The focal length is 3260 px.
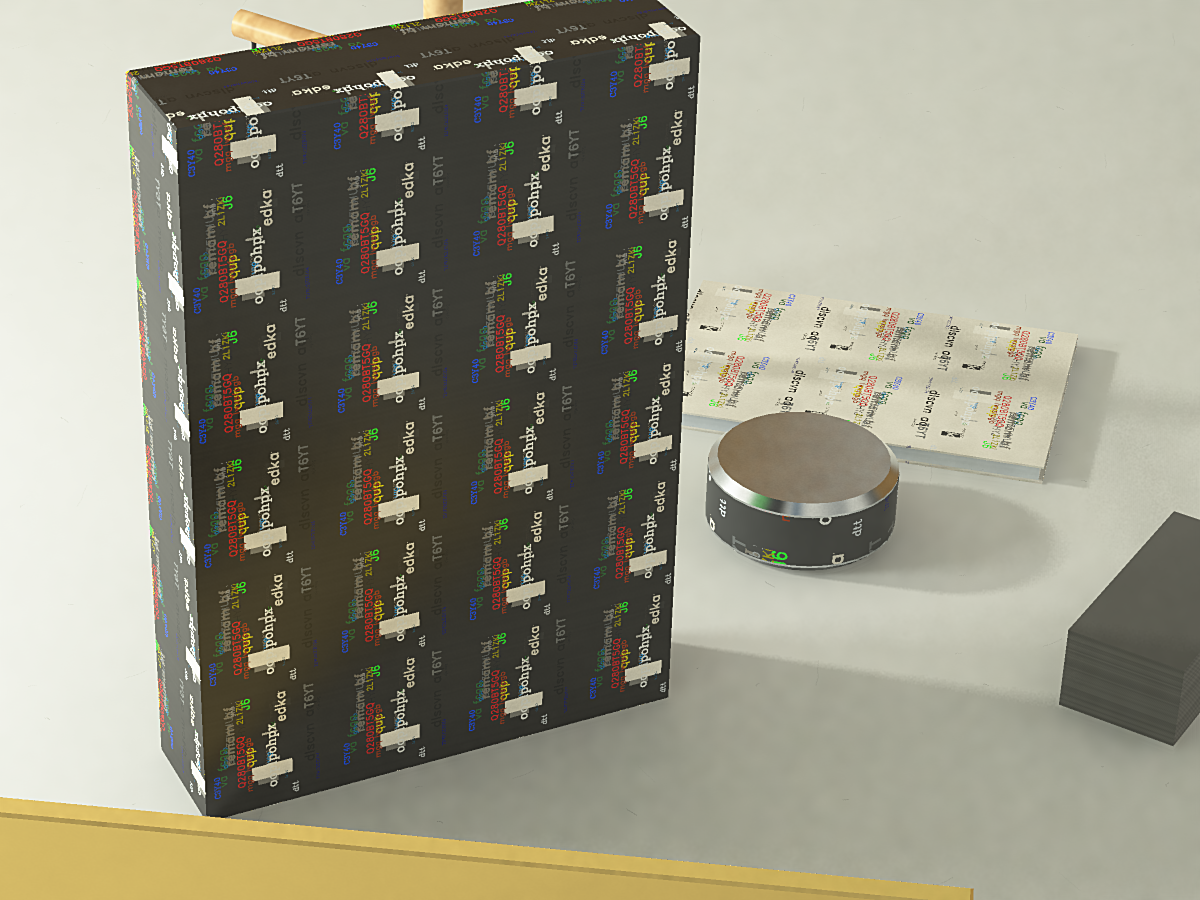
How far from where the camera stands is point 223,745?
1254 millimetres

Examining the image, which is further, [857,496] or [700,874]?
[857,496]

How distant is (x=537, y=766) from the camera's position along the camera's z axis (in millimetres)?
1307

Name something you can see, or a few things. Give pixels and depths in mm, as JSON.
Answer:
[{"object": "book", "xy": [879, 376], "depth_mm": 1559}, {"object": "block", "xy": [1142, 640], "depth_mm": 1328}]

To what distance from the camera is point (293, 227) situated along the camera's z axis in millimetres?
1153

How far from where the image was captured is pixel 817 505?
1.414m

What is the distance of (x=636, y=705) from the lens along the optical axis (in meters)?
1.342

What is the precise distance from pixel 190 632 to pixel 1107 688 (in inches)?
14.88

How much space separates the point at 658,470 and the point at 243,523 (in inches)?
6.87

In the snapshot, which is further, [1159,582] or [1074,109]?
[1074,109]

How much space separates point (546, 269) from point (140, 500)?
0.327 meters

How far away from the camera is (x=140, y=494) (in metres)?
1.469

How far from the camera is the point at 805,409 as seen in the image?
1531 millimetres

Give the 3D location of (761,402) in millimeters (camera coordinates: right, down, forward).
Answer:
(76, -22, 1536)

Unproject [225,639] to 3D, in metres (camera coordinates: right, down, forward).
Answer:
(-0.141, 0.071, 1.229)

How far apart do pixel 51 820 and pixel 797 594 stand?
21.03 inches

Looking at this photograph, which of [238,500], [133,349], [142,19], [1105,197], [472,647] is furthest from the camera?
[142,19]

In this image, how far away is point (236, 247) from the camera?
45.12 inches
